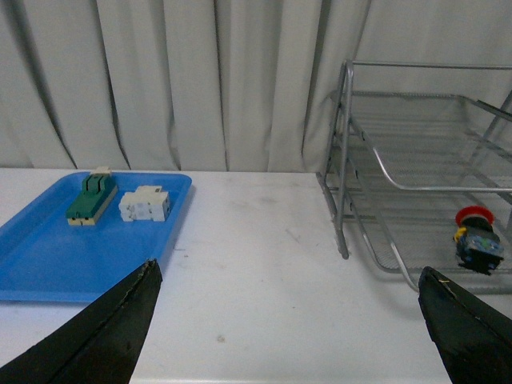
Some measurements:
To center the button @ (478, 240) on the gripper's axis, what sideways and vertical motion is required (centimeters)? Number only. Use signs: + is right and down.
(+27, +17)
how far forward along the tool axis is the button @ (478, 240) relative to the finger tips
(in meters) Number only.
0.23
